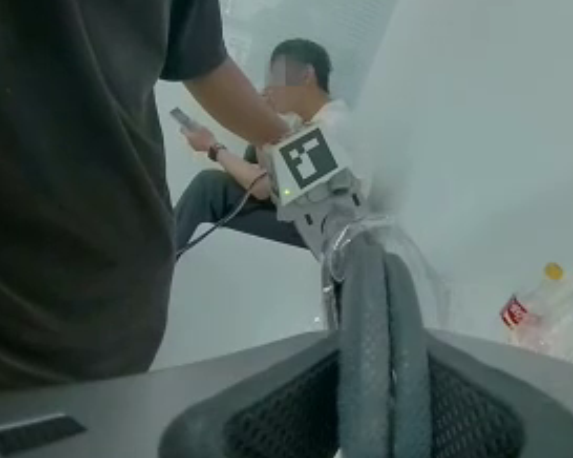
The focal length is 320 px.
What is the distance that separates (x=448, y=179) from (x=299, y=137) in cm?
57.4

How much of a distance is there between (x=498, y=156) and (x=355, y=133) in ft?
1.582

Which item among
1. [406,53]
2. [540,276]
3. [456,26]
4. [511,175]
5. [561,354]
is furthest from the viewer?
[406,53]

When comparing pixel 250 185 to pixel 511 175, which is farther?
pixel 250 185

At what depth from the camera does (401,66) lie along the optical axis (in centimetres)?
105.7

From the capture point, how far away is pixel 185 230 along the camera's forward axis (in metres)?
0.945

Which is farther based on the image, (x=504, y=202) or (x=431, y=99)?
(x=431, y=99)

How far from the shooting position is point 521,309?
41.0cm

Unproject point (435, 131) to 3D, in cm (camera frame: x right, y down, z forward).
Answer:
(42.1, -27.8, 80.7)

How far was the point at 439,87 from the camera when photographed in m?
0.787

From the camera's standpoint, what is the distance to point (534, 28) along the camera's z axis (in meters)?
0.435

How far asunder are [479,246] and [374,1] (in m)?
1.030

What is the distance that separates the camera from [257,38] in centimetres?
120.4

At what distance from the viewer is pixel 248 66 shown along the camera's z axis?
1276 mm

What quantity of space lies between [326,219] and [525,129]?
45.4 centimetres

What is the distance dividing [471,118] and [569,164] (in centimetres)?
32.6

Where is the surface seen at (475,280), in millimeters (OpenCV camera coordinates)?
(395, 125, 602)

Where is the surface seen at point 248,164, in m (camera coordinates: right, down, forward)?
(-0.123, -0.199, 1.014)

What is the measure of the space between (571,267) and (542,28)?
19.12 inches

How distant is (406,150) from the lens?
0.980 metres

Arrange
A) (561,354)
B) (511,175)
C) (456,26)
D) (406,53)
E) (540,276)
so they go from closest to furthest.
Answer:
(561,354)
(540,276)
(511,175)
(456,26)
(406,53)

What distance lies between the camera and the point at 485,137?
59.1 cm

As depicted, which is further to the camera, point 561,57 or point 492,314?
point 492,314
